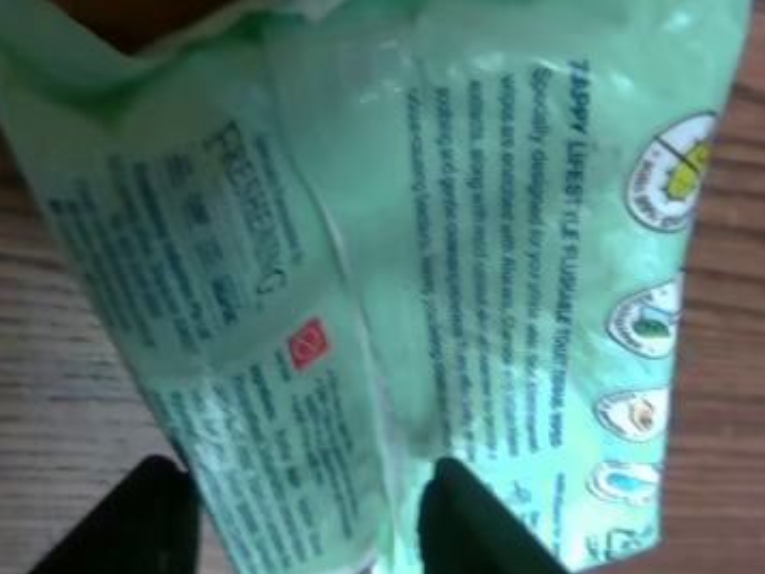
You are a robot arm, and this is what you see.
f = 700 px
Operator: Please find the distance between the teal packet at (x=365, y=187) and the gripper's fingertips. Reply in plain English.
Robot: From the fingertips, the distance to the teal packet at (x=365, y=187) comes to 0.046 metres.
